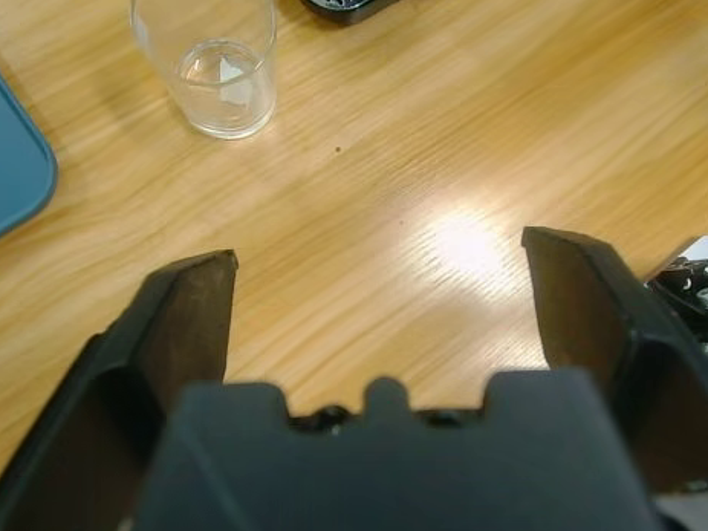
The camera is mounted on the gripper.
<question>closest to cam between the spot at pixel [698, 34] and the spot at pixel [49, 224]?</question>
<answer>The spot at pixel [49, 224] sits closer.</answer>
<question>What's the distance to the spot at pixel [350, 348] from the camera position?</question>
<answer>Depth: 317 mm.</answer>
<question>Let me know the depth of the spot at pixel [522, 29].</question>
<answer>Approximately 357 mm.</answer>
<question>What's the depth of the spot at pixel [535, 156] in this frame?</question>
<answer>The spot at pixel [535, 156] sits about 349 mm away.</answer>
<question>Find the depth of the spot at pixel [320, 130].</question>
<answer>Estimated at 328 mm.</answer>
